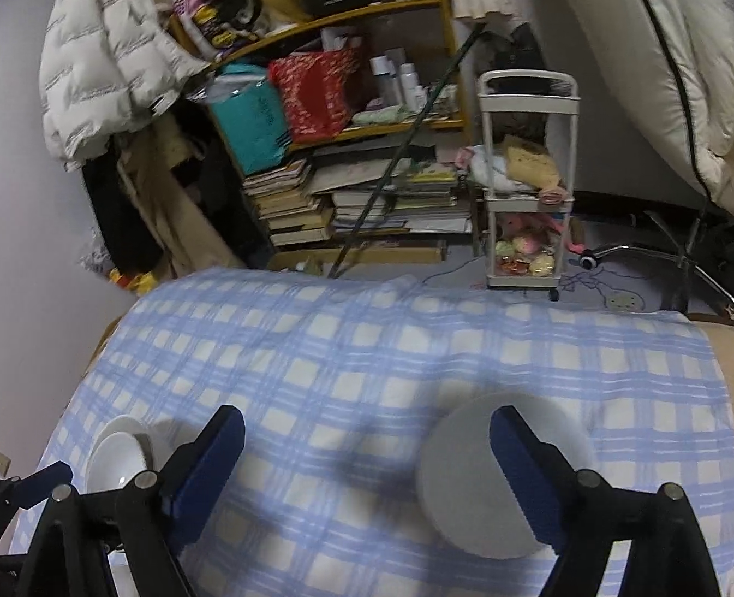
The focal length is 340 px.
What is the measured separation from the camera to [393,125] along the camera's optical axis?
76.3cm

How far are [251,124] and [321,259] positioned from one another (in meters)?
0.490

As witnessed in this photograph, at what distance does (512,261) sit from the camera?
32.50 inches

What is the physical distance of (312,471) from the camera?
0.802ft

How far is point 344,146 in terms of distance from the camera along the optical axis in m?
0.865

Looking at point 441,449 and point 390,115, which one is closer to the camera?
point 441,449

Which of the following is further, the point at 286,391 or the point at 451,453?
the point at 286,391

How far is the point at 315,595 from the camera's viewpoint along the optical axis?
0.170 metres

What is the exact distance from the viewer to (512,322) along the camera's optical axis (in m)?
0.303

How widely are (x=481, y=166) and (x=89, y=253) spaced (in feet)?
4.086

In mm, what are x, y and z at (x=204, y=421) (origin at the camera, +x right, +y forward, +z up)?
(-166, 299, -123)

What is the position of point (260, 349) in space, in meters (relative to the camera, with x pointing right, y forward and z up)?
(-0.115, 0.347, -0.054)

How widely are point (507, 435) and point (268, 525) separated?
22.2cm

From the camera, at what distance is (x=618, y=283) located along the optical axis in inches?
30.48

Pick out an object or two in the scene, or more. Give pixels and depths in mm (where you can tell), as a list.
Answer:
- white puffer jacket [96, 64]
- small white trolley [527, 190]: 633 mm
- plain pale wall [3, 228]
- yellow wooden shelf [396, 130]: 763 mm

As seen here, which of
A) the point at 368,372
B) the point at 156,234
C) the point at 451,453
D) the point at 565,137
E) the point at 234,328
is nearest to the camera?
the point at 451,453

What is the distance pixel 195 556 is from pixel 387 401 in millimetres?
229

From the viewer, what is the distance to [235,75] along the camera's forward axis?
0.689 meters
